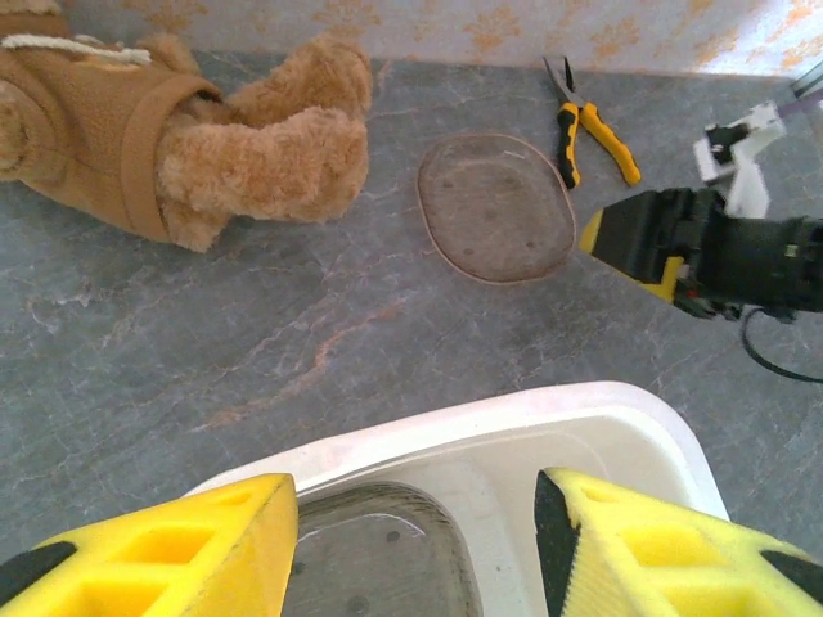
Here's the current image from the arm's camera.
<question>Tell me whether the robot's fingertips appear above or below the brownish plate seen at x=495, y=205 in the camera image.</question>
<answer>below</answer>
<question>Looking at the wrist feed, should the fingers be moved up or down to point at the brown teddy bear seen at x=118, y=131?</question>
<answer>up</answer>
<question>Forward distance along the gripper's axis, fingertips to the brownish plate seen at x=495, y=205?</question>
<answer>0.383 meters</answer>
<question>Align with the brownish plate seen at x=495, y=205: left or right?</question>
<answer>right</answer>
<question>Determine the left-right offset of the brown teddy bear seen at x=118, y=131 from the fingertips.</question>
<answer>left: 0.165 meters</answer>
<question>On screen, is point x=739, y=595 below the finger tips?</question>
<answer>yes</answer>
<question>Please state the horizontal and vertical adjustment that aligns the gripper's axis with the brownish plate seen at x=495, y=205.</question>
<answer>right: 0.074 meters / down: 0.042 meters</answer>
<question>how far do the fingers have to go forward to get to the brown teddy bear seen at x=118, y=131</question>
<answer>0.224 meters</answer>
